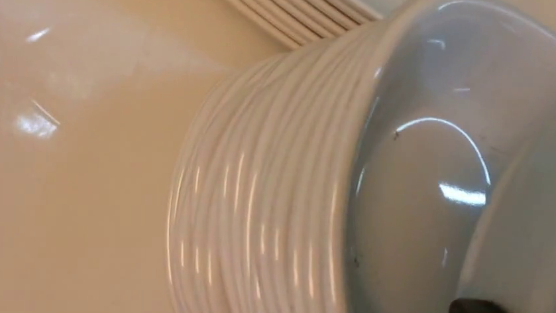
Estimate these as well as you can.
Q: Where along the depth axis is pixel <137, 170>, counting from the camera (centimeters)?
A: 23.5
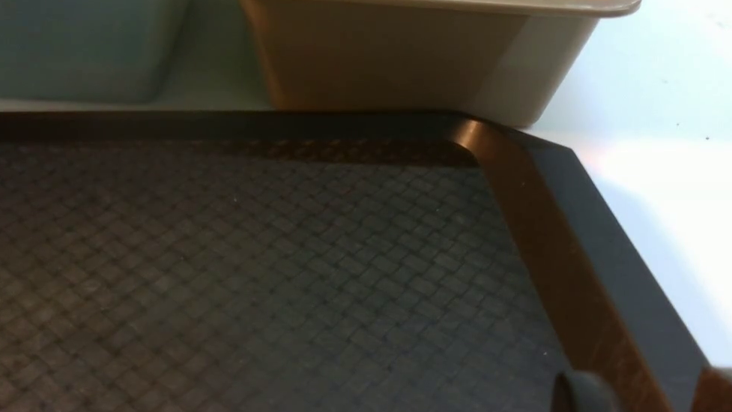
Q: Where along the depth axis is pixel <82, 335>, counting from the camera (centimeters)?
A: 26.4
